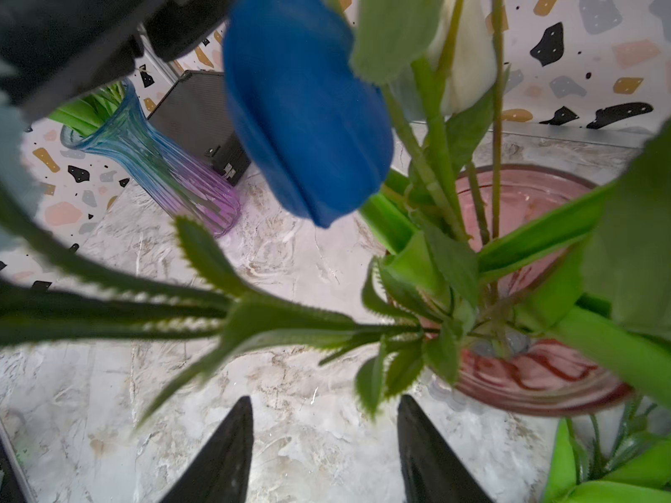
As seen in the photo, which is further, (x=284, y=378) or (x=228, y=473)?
(x=284, y=378)

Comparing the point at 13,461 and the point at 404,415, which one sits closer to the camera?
the point at 404,415

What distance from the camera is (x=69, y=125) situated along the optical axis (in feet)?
1.000

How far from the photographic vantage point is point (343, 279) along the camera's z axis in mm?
375

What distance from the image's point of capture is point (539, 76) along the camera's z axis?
1.183 feet

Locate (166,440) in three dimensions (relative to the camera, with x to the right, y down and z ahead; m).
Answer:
(-0.218, 0.227, 0.356)

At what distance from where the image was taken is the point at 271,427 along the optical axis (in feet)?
1.066

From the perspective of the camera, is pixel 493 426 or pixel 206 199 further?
pixel 206 199

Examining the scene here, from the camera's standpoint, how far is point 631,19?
0.937 feet

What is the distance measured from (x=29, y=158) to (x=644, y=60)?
978 millimetres

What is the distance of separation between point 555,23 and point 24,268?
3.272 ft

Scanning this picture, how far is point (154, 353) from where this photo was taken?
0.419 meters

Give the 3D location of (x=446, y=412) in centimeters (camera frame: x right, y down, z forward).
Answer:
(10.9, 14.8, 28.3)

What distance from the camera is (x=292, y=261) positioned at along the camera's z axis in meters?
0.411

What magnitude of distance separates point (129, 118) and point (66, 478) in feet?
1.509

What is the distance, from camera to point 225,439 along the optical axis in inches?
2.87

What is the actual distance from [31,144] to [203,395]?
0.612 metres
